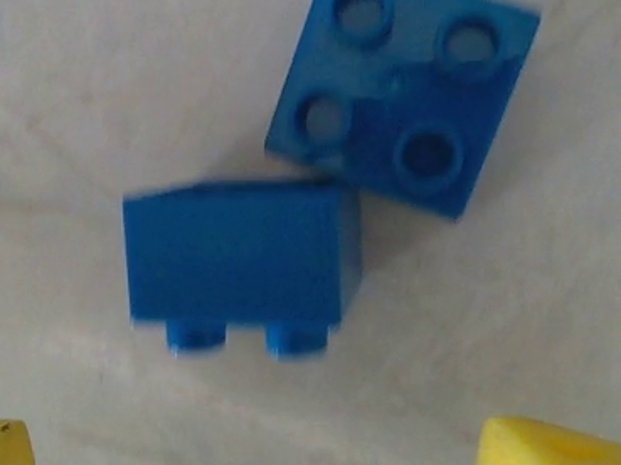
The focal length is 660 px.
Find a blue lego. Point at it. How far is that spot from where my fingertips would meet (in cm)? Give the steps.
Where the fingertips would meet: pixel (253, 454), depth ~ 9.3 cm
Blue lego: pixel (406, 63), depth ~ 9.4 cm
Forward = object depth - fingertip depth = 9.4 - 9.3 = 0.1 cm
Right of the fingertips ~ 2.2 cm
Down from the fingertips ~ -5.5 cm
Total distance = sqrt(forward**2 + right**2 + down**2) = sqrt(0.1**2 + 2.2**2 + (-5.5)**2) = 5.9 cm
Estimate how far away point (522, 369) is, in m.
0.114
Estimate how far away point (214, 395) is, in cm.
13.0
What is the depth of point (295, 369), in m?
0.125
